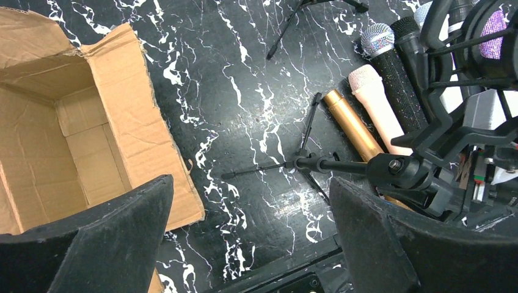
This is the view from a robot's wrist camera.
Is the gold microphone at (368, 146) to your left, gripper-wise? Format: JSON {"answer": false}
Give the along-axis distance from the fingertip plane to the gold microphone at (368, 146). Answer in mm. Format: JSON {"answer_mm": 191}
